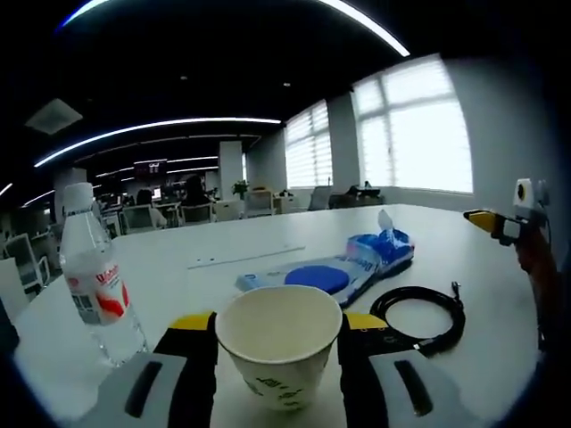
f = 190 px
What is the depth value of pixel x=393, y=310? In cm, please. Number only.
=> 19.7
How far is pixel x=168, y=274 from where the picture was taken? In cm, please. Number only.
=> 33.5
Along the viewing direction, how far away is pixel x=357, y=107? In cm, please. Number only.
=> 244.0
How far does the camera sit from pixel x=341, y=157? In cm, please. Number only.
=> 299.4
